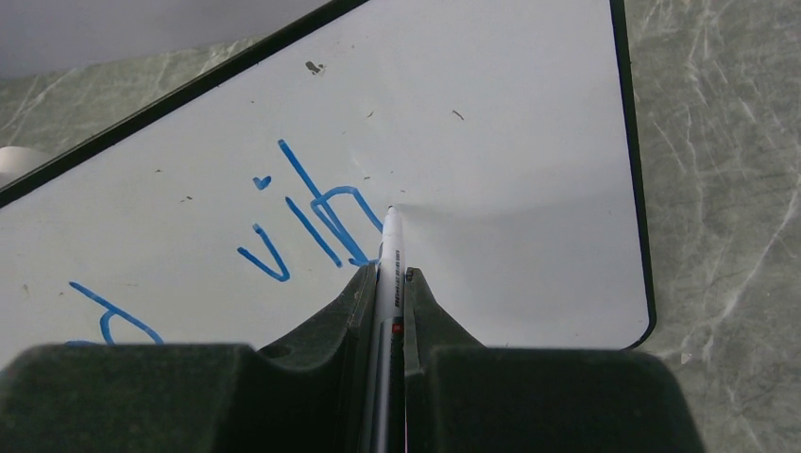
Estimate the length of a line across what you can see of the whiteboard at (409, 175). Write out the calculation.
True span ~ 28.5 cm
Opposite edges: (17, 185), (635, 170)
Span in pixels = sqrt((635 - 17)**2 + (185 - 170)**2) = 618 px
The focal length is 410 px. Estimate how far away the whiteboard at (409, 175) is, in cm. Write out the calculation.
Depth = focal length * true span / span in pixels = 410 * 28.5 / 618 = 18.9 cm
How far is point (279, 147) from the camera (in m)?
0.172
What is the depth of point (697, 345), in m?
0.318
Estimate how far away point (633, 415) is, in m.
0.031
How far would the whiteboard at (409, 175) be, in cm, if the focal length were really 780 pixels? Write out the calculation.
Depth = focal length * true span / span in pixels = 780 * 28.5 / 618 = 36.0 cm
